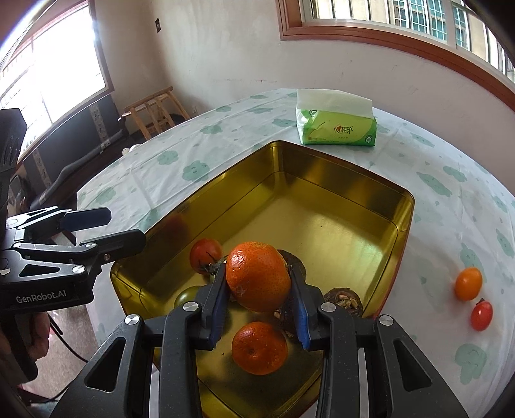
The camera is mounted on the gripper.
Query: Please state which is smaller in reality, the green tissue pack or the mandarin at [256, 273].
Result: the mandarin
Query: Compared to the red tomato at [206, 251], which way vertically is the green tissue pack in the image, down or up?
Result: up
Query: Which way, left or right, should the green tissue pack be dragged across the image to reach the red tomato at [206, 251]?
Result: left
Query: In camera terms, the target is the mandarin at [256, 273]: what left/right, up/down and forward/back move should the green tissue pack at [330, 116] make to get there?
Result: 114 mm to the left; 186 mm down; 179 mm back
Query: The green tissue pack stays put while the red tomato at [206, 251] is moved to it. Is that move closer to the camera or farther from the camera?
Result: farther
